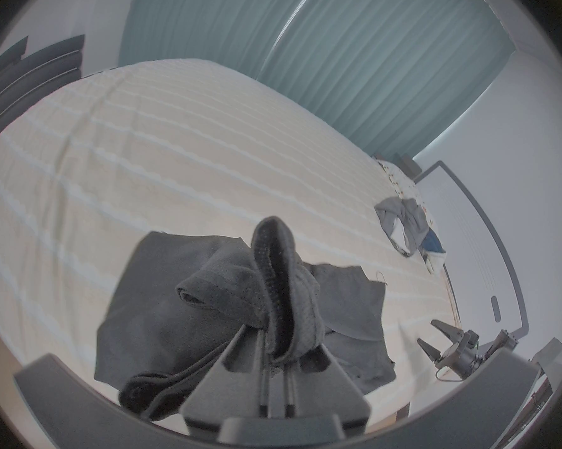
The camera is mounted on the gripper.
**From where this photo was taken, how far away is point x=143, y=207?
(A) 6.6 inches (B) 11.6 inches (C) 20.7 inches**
A

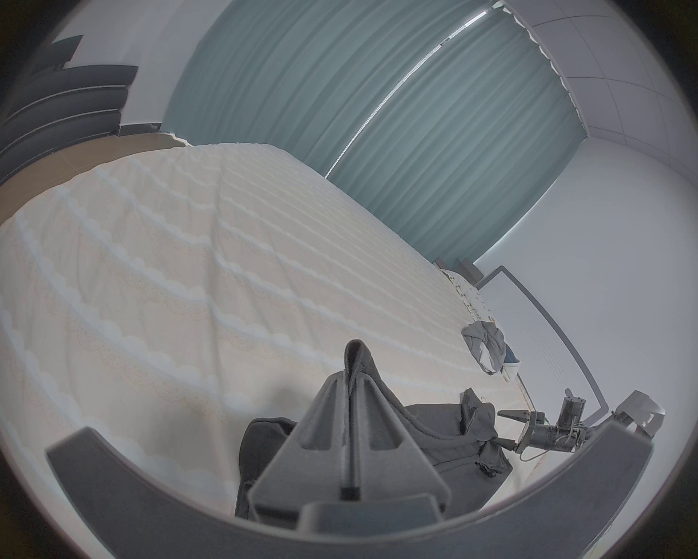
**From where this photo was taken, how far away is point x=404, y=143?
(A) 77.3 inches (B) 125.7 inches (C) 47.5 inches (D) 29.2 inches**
C

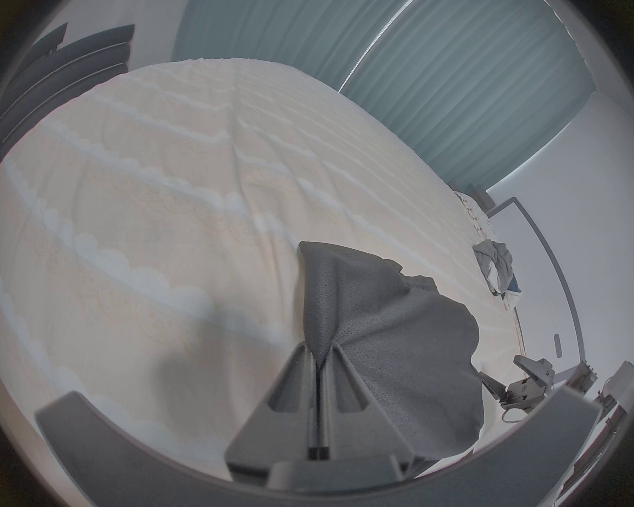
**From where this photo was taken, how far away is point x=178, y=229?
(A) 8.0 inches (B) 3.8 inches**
B

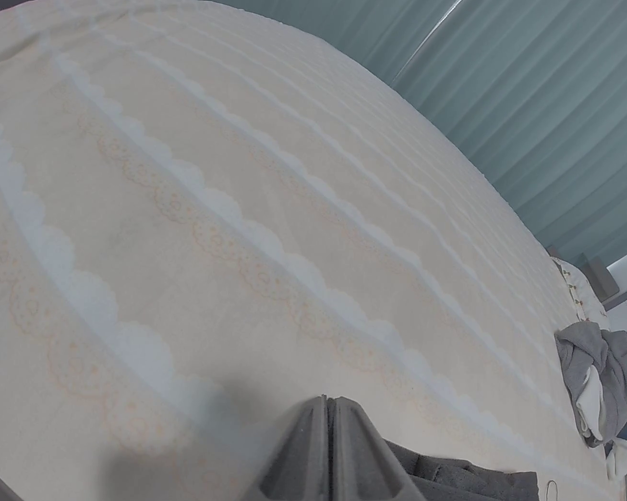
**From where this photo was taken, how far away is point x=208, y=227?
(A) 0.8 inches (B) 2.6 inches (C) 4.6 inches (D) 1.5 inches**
C

